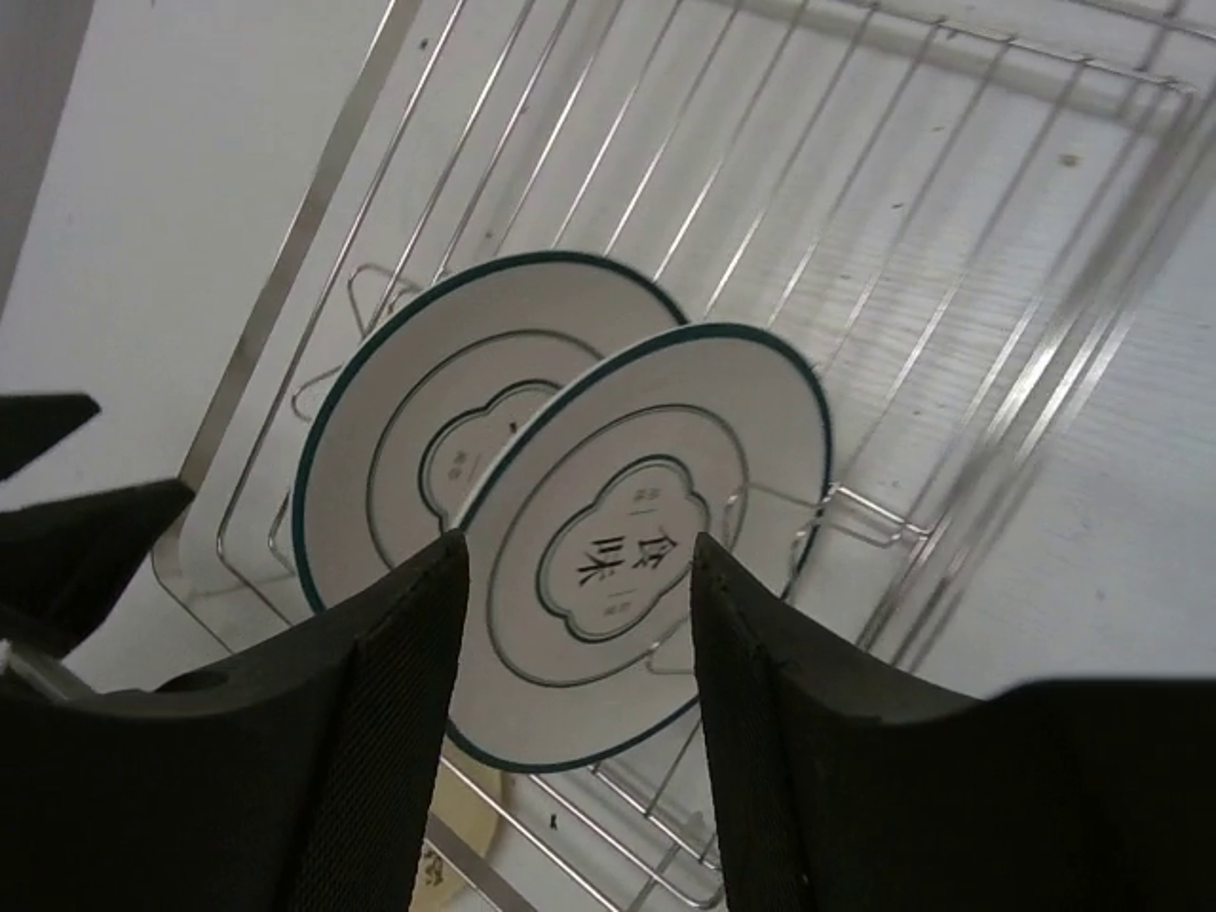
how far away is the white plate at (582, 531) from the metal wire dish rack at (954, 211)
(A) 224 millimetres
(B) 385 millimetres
A

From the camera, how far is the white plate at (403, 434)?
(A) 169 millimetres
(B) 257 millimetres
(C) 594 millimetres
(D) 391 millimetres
B

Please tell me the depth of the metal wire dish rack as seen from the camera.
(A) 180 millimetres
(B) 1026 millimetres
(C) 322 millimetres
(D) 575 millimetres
C

